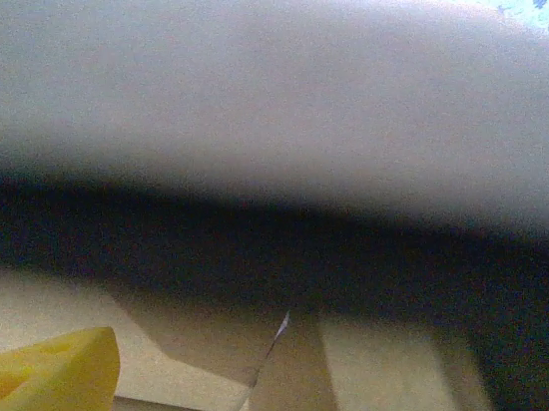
- the spot at (102, 361) or the spot at (40, 385) farther away: the spot at (102, 361)
- the spot at (474, 3) vs the spot at (82, 339) closest: the spot at (82, 339)
- spatial distance the spot at (474, 3) to the spot at (100, 401): 18 inches
- estimated depth of the spot at (100, 401): 3 inches
- estimated depth of the spot at (22, 365): 3 inches
- viewer distance to the spot at (90, 341): 3 inches
